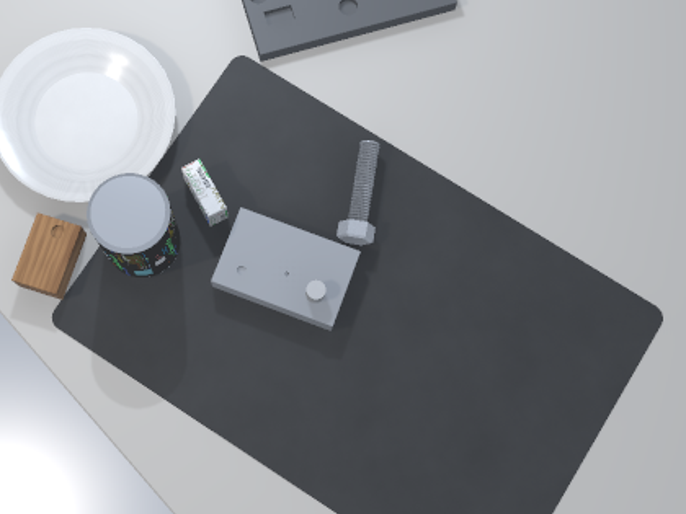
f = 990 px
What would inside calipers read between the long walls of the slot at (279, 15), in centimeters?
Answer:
1.6 cm
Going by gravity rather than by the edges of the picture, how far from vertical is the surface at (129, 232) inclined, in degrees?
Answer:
90 degrees
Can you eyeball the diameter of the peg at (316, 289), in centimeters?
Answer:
1.8 cm
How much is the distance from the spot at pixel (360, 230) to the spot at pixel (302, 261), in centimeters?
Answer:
6.3 cm
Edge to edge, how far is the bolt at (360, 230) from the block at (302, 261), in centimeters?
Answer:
0.8 cm
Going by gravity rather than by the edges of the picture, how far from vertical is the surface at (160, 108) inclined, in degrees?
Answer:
60 degrees
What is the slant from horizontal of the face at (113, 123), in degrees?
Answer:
0 degrees
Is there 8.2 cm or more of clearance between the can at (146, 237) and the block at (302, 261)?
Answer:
no
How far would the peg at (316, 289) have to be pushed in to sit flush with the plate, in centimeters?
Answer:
1.9 cm
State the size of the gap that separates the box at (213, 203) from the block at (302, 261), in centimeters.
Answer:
1.1 cm
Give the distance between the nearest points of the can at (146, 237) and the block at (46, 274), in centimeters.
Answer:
2.0 cm
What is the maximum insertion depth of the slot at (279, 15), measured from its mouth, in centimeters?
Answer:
0.7 cm
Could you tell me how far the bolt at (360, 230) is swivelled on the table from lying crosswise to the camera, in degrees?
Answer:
81 degrees
